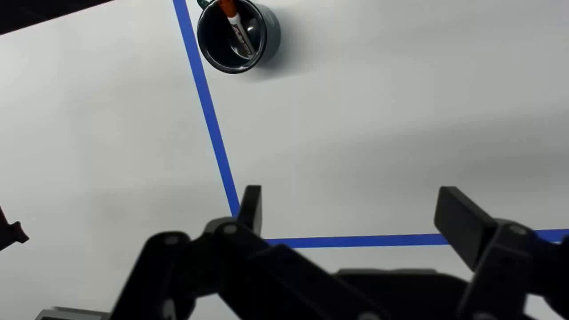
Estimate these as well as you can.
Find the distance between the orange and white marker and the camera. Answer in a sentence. Along the camera's viewing axis, the orange and white marker is 17 inches out.
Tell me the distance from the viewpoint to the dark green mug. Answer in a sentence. The dark green mug appears at a camera distance of 20 inches.
